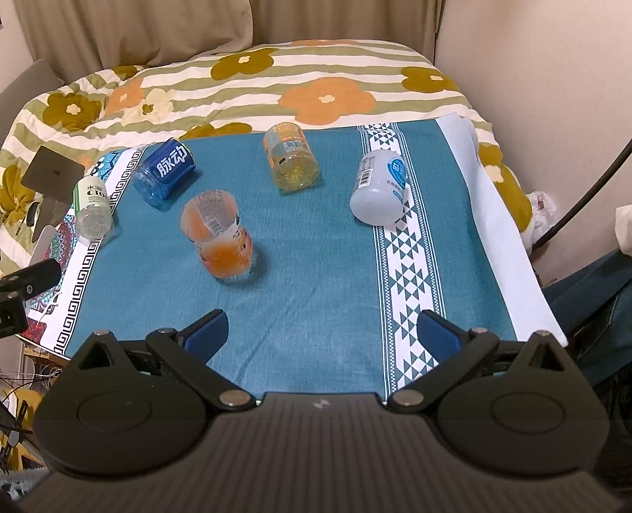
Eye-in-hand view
**The teal cloth at (316, 276): more than 200 millimetres from the lens or not? Answer yes or no.**
yes

**The orange cup at (219, 236) is how far from the camera, in millimeters? Reply in plain English.**
Around 250 millimetres.

**Compute the depth of the white cup at (379, 188) in camera coordinates. Use millimeters. Reply in plain English.**
Its depth is about 301 millimetres.

**Estimate the distance that separates the blue cup at (164, 172) and point (129, 40). Use millimeters. Reply in plain English.**
I'd say 1430 millimetres.

**If you measured straight from the green-and-white cup at (92, 207) to the orange cup at (219, 236) with a ruler, what would you get, in millimeters? Reply in plain English.**
They're about 240 millimetres apart.

**how far apart the flowered quilt at (236, 83) and the teal cloth at (316, 276)
Use millimeters. Reply in plain English.**
Around 891 millimetres.

**What's the as-the-crow-flies distance from the white cup at (379, 188) to the yellow-orange cup at (290, 157), in millimeters? Reply in plain English.**
Close to 111 millimetres.

